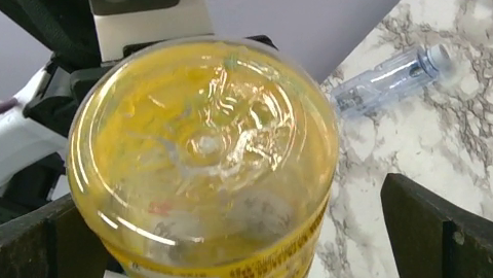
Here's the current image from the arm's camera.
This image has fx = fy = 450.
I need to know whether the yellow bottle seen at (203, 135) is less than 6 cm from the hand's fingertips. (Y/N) Y
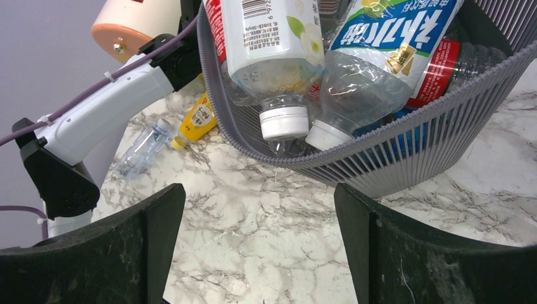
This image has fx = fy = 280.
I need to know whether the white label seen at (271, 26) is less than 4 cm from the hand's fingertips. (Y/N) N
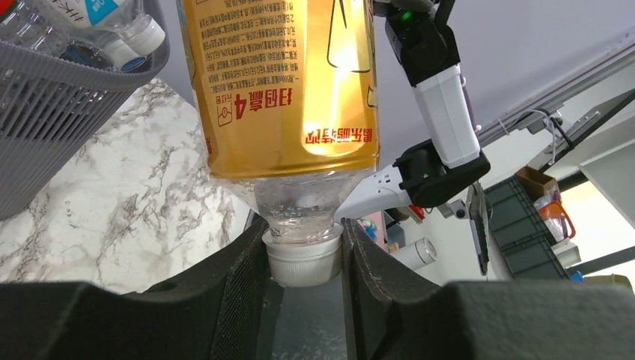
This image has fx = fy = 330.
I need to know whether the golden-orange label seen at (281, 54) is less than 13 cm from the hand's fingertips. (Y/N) Y
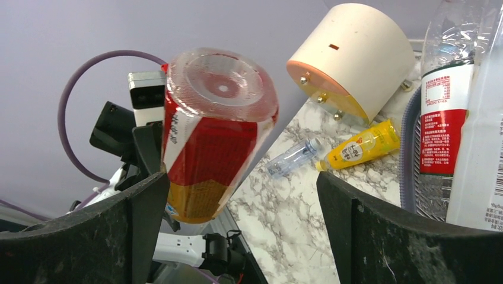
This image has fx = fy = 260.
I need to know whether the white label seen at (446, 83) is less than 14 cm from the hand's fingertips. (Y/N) N
